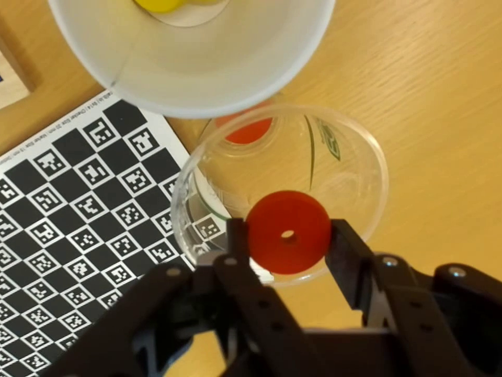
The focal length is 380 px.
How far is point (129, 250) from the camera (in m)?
0.288
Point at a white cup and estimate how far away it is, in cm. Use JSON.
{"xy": [201, 71], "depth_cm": 16.2}
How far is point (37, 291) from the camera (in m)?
0.300
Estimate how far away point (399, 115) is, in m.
0.269
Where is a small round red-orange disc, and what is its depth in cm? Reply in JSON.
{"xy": [287, 218], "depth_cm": 15.8}
